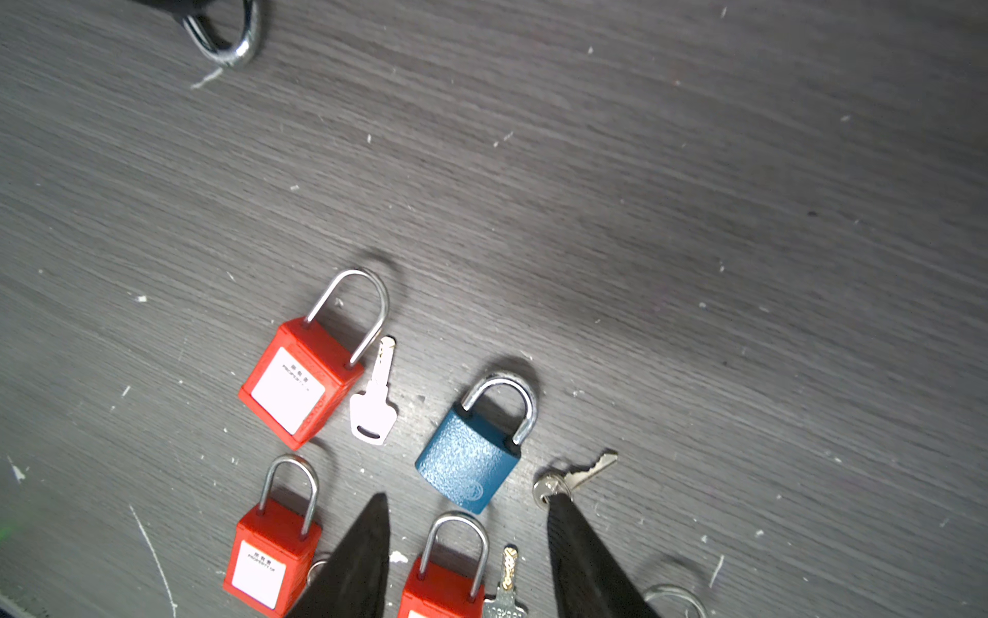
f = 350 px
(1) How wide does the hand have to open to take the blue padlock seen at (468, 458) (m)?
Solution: For the blue padlock seen at (468, 458), the width is 0.036 m.
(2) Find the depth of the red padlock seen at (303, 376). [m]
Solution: The distance between the camera and the red padlock seen at (303, 376) comes out to 0.155 m.
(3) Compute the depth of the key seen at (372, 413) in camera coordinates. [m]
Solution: Seen from the camera, the key seen at (372, 413) lies at a depth of 0.173 m.
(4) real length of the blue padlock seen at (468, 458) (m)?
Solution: The length of the blue padlock seen at (468, 458) is about 0.062 m.
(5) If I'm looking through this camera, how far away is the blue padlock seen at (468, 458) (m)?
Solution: The blue padlock seen at (468, 458) appears at a camera distance of 0.153 m.
